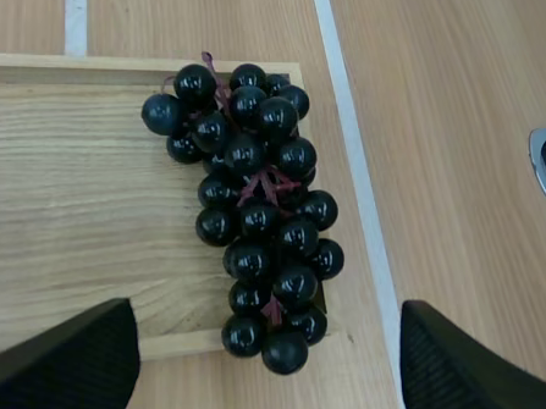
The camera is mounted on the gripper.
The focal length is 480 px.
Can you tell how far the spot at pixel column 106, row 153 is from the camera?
It's roughly 0.264 metres from the lens.
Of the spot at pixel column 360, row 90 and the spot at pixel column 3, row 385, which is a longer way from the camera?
The spot at pixel column 360, row 90 is the more distant one.
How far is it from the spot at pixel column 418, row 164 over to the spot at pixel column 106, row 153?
Just about 0.191 metres.
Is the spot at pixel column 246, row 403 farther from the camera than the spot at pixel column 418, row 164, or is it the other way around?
The spot at pixel column 418, row 164, by depth.
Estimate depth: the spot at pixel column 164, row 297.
I'd say 0.244 metres.
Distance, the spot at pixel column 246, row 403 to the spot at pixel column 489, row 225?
approx 0.189 metres
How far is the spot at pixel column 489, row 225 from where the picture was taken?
That's 0.303 metres.
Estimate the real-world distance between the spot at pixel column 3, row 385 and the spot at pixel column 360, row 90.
approx 0.284 metres
